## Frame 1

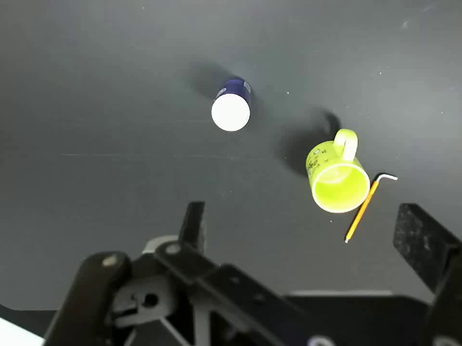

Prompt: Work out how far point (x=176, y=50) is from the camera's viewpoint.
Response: 55.5 cm

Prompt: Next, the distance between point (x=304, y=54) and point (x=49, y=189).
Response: 53.3 cm

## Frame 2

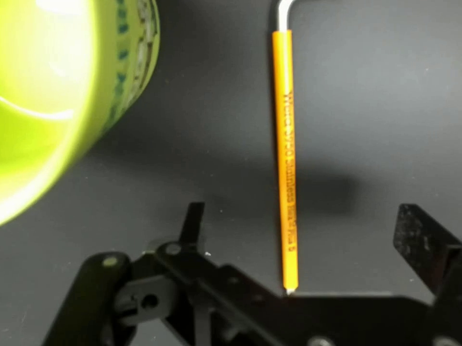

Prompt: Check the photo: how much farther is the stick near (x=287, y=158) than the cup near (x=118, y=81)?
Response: 9.2 cm

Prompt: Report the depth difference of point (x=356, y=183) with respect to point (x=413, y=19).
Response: 2.6 cm

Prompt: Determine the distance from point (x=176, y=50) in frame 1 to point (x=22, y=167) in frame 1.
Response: 37.7 cm

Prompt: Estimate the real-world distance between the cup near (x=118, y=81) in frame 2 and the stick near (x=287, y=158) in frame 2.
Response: 10.5 cm

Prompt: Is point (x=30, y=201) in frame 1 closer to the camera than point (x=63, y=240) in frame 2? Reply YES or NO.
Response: NO

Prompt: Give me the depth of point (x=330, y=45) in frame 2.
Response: 15.7 cm

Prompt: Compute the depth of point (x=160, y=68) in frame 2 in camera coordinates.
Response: 15.4 cm

